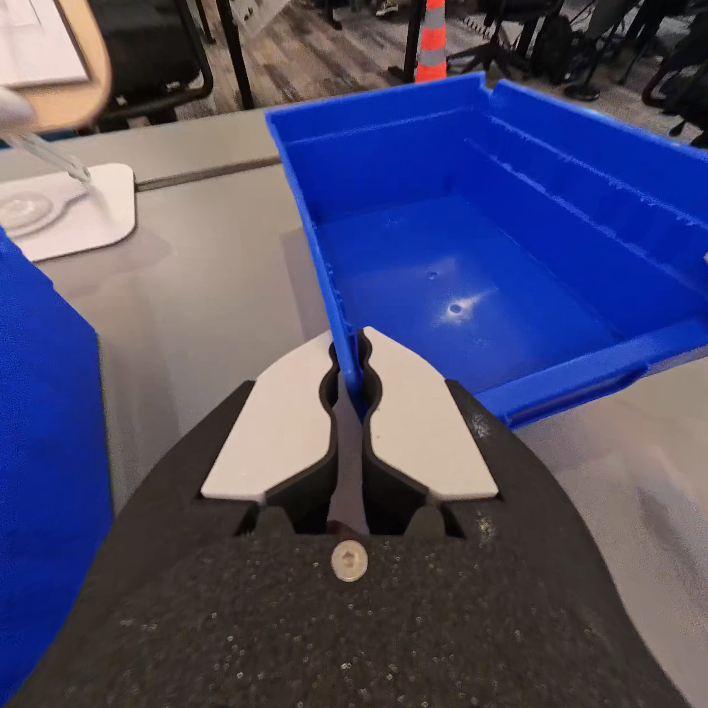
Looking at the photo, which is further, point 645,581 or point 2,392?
point 645,581

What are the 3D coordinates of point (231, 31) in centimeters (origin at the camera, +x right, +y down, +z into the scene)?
(-47.8, -125.2, 115.3)

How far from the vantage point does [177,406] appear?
0.727 feet

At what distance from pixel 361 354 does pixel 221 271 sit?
0.237 m

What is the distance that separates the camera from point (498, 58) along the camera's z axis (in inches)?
87.54

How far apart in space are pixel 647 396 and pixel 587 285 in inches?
3.77

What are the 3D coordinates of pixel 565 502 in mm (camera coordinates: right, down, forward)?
(44, 31, 61)

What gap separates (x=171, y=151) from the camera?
415mm

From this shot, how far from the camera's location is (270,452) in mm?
72

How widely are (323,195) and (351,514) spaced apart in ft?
0.961

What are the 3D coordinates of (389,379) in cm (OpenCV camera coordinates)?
(1.2, 0.8, 9.5)

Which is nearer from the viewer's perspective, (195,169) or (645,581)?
(645,581)

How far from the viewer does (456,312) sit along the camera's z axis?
0.240 meters

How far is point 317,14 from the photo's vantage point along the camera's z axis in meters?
3.318

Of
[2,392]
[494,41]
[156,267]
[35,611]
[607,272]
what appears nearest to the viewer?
[35,611]

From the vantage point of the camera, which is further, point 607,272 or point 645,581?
point 607,272

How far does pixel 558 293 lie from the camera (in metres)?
0.239

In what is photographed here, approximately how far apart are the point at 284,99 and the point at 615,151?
2.724 m

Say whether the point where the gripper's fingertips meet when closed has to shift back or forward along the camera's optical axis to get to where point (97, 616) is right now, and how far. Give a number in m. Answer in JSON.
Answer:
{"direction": "back", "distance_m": 0.097}

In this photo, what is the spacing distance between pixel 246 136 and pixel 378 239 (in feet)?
1.004

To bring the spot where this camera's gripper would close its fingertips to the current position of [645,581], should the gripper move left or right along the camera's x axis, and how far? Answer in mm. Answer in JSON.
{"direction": "right", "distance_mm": 166}

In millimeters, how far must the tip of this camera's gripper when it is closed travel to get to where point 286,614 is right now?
111

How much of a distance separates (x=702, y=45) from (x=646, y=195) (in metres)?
1.836

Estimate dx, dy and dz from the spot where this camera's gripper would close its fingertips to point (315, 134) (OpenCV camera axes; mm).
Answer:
(-34, -188, 125)

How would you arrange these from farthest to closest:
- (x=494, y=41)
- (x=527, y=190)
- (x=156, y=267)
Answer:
(x=494, y=41), (x=156, y=267), (x=527, y=190)

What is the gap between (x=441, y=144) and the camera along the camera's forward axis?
29.9 centimetres

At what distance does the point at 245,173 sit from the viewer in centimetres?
38.7
